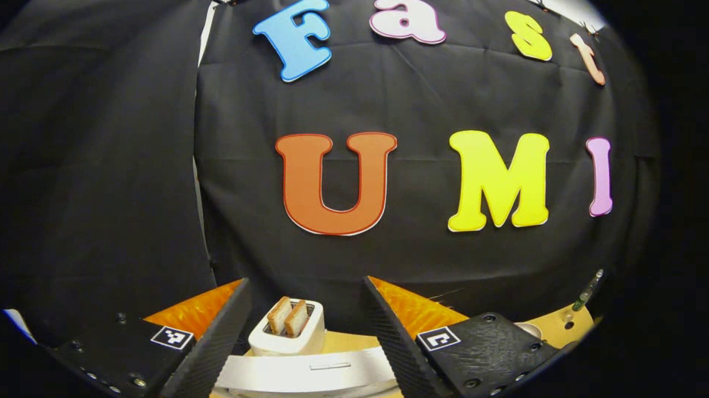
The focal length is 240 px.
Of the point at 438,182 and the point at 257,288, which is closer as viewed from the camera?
the point at 438,182

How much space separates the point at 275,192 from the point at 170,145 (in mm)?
323

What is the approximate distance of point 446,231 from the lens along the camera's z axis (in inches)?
21.88

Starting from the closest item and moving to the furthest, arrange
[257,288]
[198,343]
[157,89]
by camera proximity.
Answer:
[198,343], [157,89], [257,288]

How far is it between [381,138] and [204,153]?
0.49 metres

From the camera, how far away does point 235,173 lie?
573 mm

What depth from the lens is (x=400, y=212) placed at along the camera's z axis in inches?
22.04

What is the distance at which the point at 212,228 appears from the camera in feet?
1.96

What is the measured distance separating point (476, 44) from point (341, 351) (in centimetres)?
102.0

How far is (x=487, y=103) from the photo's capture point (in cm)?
50.4

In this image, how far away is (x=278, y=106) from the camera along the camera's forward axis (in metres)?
0.55

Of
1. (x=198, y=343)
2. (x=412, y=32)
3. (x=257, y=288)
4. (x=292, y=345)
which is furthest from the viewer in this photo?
(x=257, y=288)

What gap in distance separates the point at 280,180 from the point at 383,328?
0.53 meters

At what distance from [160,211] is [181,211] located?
0.06m

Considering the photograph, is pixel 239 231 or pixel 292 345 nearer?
pixel 292 345

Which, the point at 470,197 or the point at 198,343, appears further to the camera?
the point at 470,197

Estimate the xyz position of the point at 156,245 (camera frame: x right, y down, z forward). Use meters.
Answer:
(-0.488, 0.151, 0.433)

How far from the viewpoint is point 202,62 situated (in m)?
0.53

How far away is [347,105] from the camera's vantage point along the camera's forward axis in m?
0.54

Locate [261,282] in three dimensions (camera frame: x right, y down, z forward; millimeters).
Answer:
(-262, 285, 616)

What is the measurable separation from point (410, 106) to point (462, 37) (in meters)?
0.33

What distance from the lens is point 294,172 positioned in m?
0.57

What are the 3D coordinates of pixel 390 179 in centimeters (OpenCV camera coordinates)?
(8.6, -5.1, 55.2)
